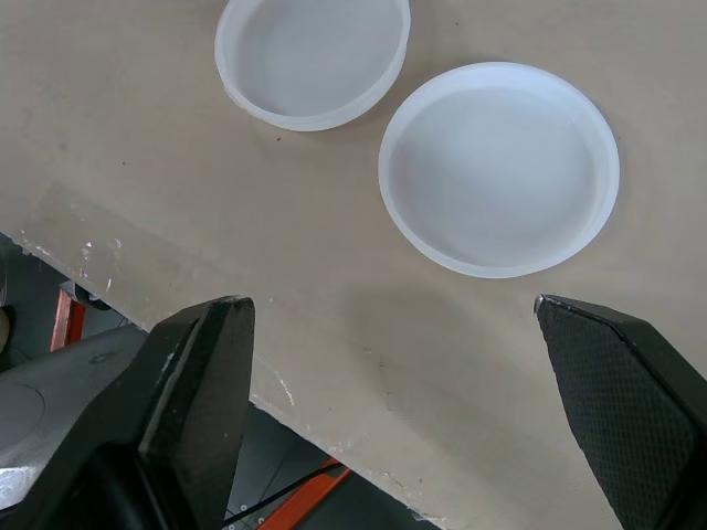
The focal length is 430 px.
Work out how far the spot at (x=408, y=449) is from the camera's viewpoint. [cm]
Answer:
approx. 12.8 cm
How far away does the spot at (x=580, y=107) sit from the point where this was shot? [cm]
Answer:
approx. 13.2 cm
How far off is the spot at (x=529, y=181) from whoever took this picture? [cm]
Answer:
approx. 13.3 cm
I want to know how far the spot at (x=329, y=246) is from the spot at (x=529, y=181). [cm]
Answer:
approx. 6.6 cm
